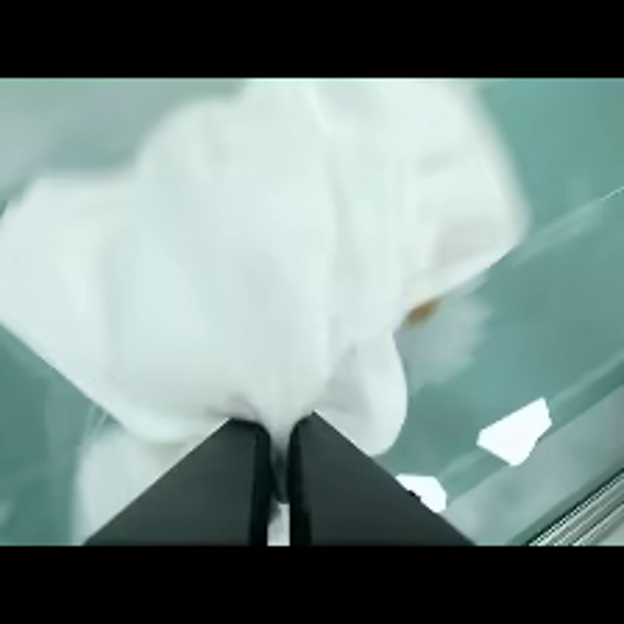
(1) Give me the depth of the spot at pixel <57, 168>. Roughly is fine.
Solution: 323 mm
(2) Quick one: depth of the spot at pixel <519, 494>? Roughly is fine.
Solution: 436 mm
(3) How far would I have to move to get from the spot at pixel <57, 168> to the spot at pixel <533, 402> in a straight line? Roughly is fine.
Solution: 328 mm
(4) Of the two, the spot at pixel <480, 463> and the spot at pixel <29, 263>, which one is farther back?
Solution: The spot at pixel <480, 463>
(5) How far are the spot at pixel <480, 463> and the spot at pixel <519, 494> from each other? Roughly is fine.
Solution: 40 mm
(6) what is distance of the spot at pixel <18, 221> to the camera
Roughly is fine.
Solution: 311 mm
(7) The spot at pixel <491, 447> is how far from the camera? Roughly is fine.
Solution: 428 mm
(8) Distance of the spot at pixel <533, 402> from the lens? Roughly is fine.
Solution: 448 mm
